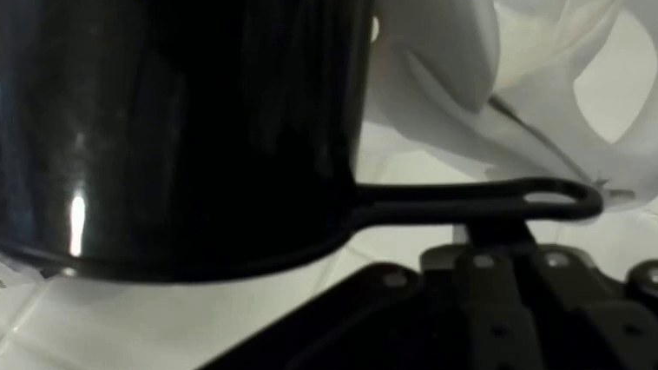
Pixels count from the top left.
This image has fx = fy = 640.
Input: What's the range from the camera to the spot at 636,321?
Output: I'd estimate 9.7 centimeters.
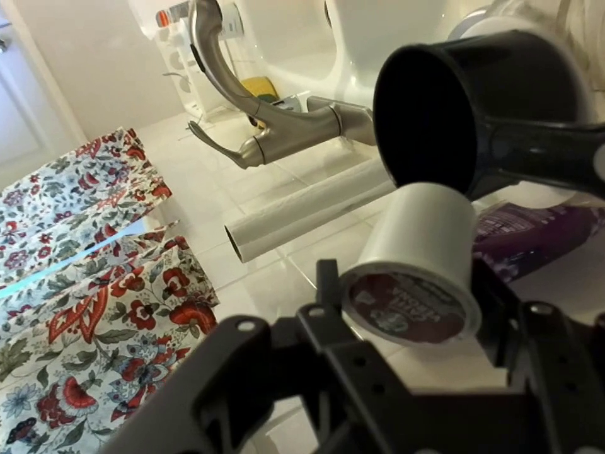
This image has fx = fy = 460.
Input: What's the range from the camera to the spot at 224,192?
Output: I'd estimate 80.7 centimeters.
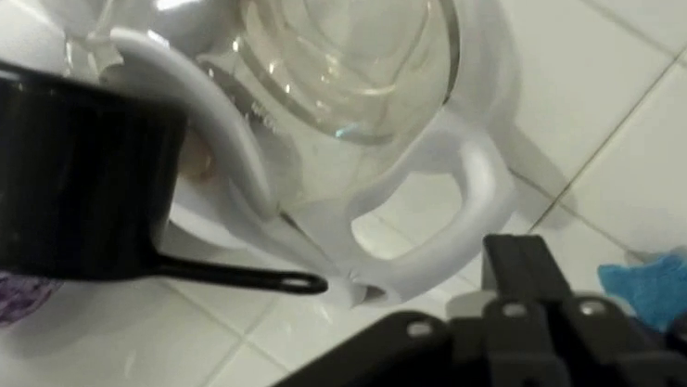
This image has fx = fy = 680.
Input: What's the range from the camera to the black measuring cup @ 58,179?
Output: I'd estimate 21.7 centimeters.
